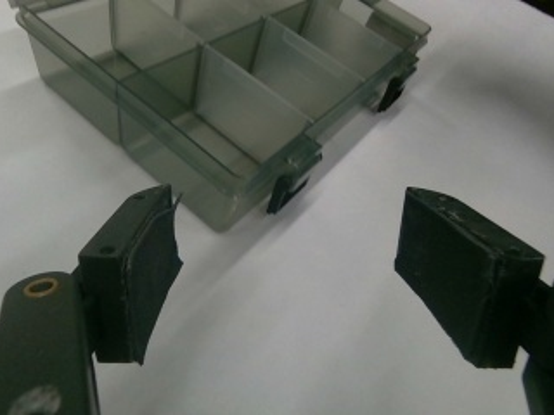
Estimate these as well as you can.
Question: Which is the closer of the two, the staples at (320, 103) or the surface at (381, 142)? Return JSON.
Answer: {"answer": null}

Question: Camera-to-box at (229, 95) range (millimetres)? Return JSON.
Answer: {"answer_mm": 177}

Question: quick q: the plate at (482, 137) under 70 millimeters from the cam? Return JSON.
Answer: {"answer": null}

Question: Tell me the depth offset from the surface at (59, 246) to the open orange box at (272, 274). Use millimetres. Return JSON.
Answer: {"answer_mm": null}

